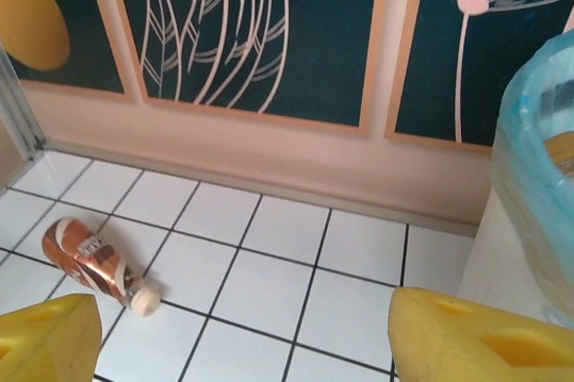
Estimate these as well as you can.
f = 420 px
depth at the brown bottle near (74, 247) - 49.9 cm
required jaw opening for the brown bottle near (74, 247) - 5.0 cm
